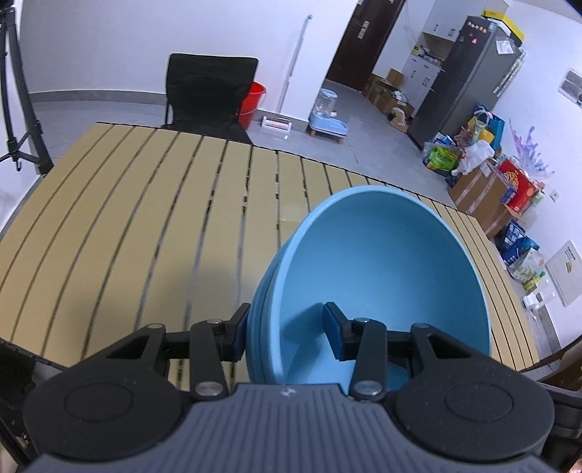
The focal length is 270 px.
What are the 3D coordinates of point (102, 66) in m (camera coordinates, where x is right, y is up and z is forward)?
(-1.271, 1.211, 1.202)

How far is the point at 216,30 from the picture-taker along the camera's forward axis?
119.0cm

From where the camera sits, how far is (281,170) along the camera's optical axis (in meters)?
0.536

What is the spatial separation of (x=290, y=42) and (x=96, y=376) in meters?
1.758

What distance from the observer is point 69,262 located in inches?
10.58

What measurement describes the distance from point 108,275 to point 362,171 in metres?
1.659

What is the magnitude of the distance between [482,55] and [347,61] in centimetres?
202.2

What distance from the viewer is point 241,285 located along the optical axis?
34.0 cm

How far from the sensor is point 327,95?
5.274 ft

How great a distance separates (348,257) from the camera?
0.529 ft

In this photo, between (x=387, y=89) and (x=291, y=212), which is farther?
(x=387, y=89)

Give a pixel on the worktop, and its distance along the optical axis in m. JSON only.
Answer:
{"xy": [146, 225], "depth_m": 0.349}

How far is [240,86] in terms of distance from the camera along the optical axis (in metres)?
0.887

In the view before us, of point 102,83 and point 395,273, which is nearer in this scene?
point 395,273

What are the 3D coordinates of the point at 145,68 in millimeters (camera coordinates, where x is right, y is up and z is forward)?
(-934, 1144, 1304)

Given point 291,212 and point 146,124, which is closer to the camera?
point 291,212

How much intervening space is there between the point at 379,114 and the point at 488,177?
5.852 feet

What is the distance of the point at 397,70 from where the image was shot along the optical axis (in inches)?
124.73
